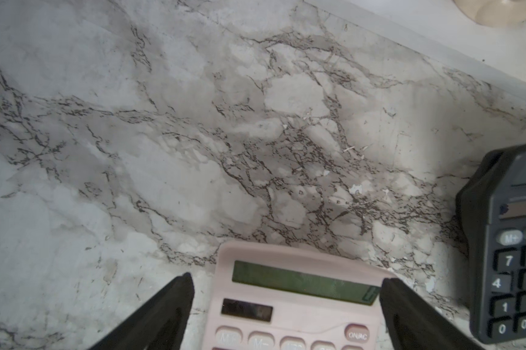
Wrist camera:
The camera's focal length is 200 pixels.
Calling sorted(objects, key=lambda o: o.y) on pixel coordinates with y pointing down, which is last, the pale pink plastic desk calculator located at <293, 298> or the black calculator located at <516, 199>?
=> the pale pink plastic desk calculator
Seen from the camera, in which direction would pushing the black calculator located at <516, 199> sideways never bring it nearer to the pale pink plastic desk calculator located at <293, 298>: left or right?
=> right
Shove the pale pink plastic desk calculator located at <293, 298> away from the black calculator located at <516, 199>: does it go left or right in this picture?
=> left
